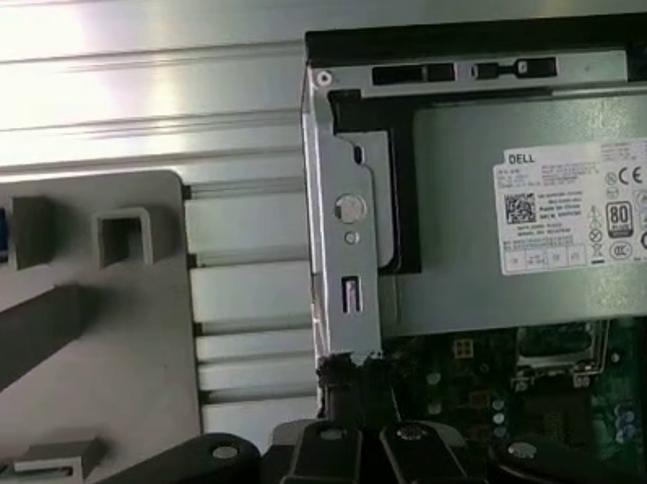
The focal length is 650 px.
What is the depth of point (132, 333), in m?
0.36
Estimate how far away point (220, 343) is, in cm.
36.8
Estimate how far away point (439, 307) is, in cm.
21.6
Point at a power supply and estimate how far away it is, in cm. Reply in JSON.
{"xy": [576, 202], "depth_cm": 21.7}
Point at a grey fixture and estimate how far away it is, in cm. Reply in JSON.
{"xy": [121, 384], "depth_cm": 36.2}
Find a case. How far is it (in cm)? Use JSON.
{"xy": [342, 202], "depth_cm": 20.2}
